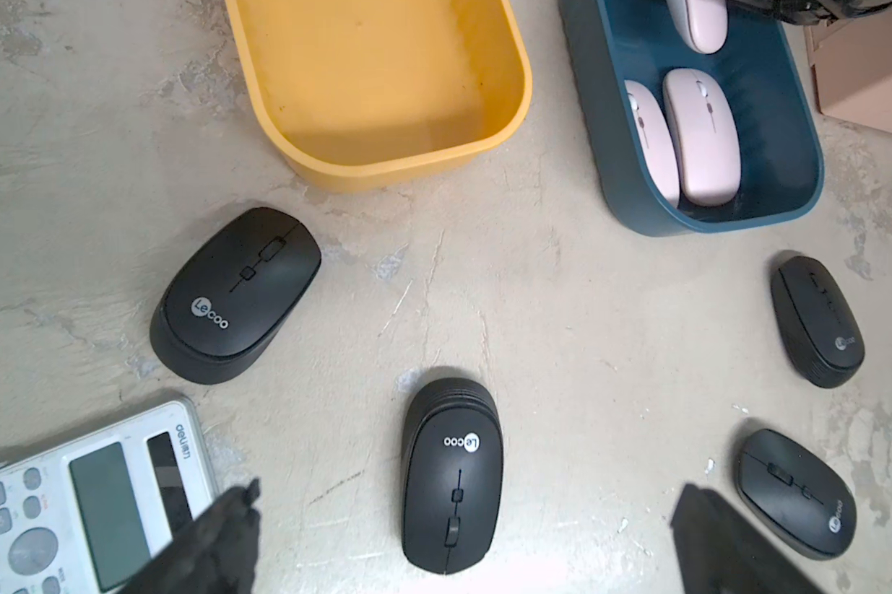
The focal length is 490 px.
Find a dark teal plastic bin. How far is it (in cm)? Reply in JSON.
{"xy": [612, 56], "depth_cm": 32.6}
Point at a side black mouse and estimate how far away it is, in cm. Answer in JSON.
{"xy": [791, 489], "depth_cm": 33.8}
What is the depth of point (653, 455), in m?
0.335
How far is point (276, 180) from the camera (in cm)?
30.4
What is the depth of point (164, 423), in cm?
24.8
